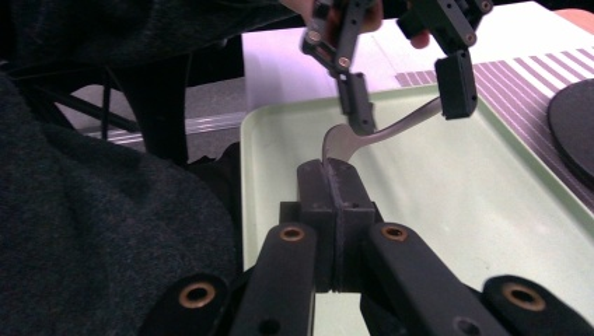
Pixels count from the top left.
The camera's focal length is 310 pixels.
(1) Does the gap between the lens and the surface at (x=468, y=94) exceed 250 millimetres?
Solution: no
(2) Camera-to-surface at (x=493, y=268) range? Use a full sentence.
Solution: The camera is separated from the surface at (x=493, y=268) by 219 millimetres.
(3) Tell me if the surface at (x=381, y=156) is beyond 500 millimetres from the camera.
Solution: no
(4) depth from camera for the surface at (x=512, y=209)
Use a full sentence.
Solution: The image puts the surface at (x=512, y=209) at a depth of 250 millimetres.
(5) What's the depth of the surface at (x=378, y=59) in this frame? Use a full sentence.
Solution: The surface at (x=378, y=59) has a depth from the camera of 421 millimetres.
